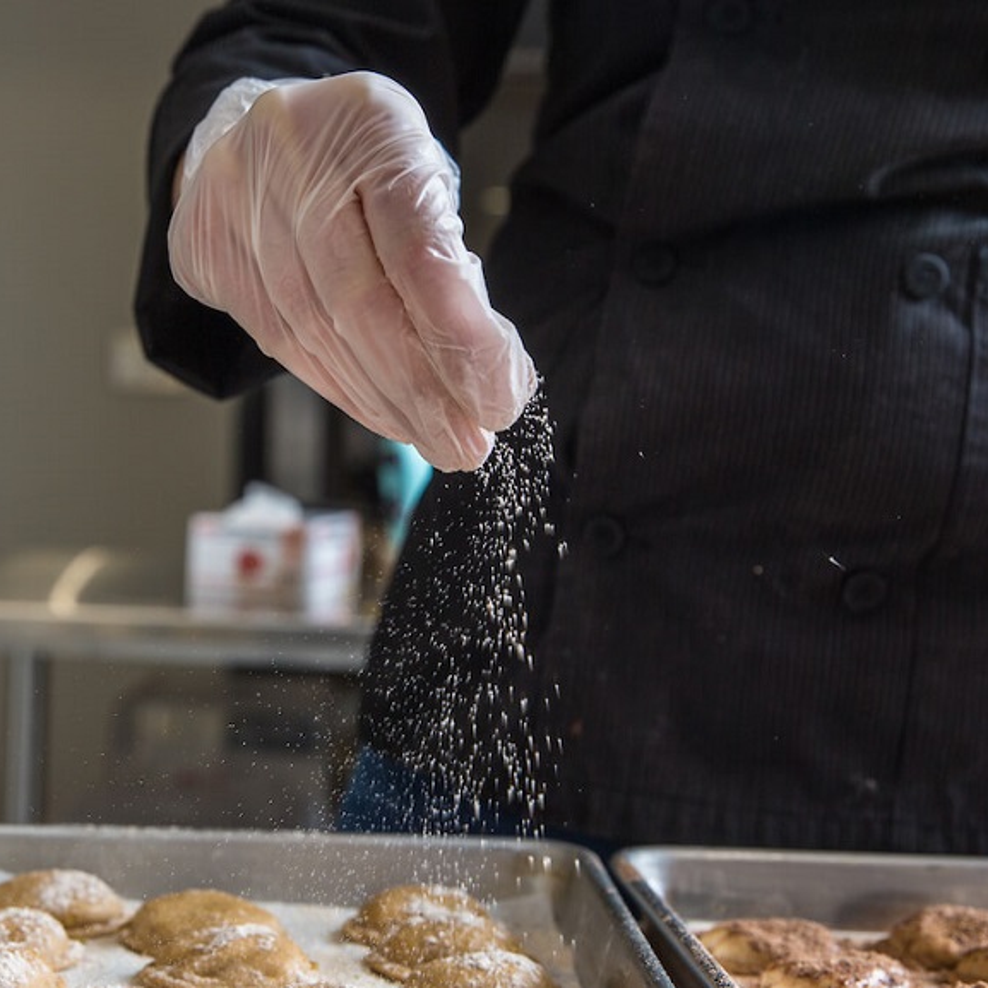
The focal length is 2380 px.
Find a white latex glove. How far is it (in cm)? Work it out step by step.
Location: (350, 257)
Edge pixels: (226, 89), (488, 449)
Size in the image = √((488 - 226)² + (449 - 89)²) = 445 px
Physical size ≈ 17.5 cm
Depth = focal length · physical size / size in the image = 2380 · 17.5 / 445 = 93.6 cm
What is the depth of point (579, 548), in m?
1.188
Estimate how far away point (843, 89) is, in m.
1.181
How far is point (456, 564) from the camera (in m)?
1.095
